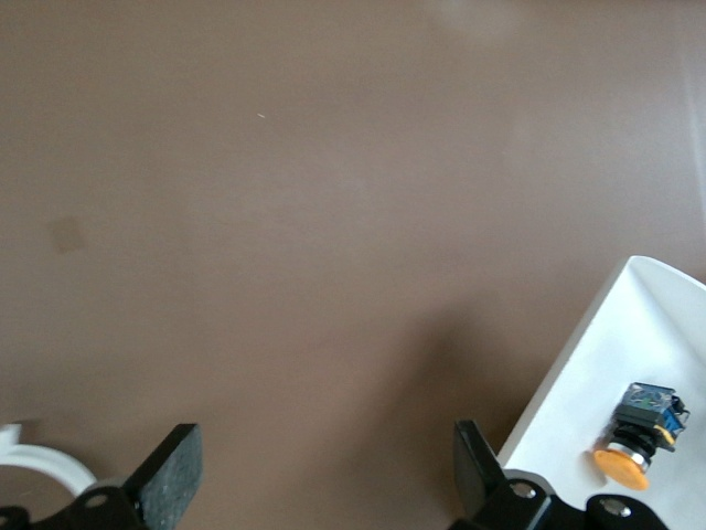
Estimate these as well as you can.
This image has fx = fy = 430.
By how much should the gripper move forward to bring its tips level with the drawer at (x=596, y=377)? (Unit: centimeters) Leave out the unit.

17.8

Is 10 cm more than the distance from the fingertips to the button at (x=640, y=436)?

No.

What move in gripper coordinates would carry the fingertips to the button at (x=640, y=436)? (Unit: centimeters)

right: 22.8; down: 7.9; forward: 15.4

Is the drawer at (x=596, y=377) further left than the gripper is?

No.

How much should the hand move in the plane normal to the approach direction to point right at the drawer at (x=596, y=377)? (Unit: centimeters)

right: 20.5; down: 4.0

